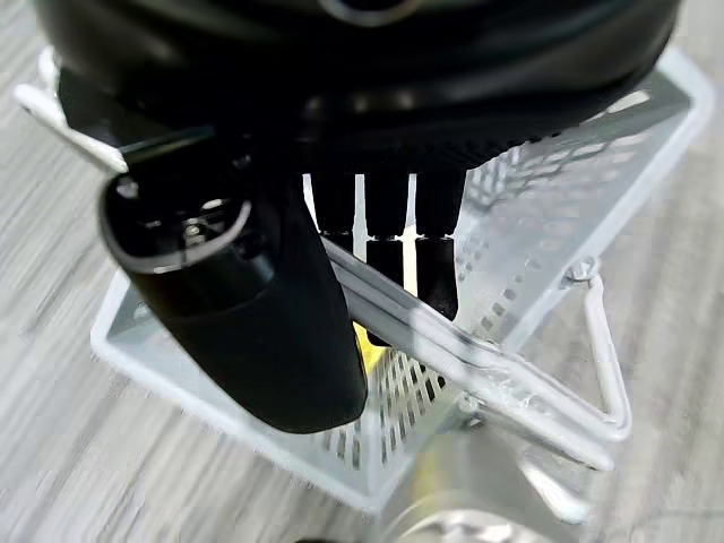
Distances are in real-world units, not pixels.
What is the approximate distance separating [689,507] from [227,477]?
738mm

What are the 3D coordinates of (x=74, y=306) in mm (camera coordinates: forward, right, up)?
(677, -572, -47)

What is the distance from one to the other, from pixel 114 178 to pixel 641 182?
27.9cm

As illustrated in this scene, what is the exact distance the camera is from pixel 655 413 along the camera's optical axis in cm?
56.1

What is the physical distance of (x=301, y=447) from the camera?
0.271 meters

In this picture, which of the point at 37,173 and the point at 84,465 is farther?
the point at 37,173

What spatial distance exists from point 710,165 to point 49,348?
136.6 centimetres

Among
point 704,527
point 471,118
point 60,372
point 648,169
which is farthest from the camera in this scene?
point 60,372

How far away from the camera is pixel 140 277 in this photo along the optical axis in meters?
0.051

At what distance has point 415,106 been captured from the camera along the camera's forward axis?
0.163 ft

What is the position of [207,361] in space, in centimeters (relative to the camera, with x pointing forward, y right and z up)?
(6.4, -2.9, -1.5)

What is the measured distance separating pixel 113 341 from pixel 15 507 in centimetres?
64.2

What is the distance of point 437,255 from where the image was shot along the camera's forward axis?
5.26 inches

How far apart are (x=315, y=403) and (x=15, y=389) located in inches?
34.16

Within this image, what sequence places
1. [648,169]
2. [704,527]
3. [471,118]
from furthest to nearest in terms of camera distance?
[704,527], [648,169], [471,118]

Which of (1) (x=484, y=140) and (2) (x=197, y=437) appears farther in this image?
(2) (x=197, y=437)

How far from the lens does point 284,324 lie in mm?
62

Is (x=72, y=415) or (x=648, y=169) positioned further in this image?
(x=72, y=415)

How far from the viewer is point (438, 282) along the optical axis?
13.1 centimetres

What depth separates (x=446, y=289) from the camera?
0.429ft

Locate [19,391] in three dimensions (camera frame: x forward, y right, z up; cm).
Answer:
(63.2, -64.3, -20.7)

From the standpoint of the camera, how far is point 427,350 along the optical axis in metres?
0.108

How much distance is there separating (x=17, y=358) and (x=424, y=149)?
913 mm
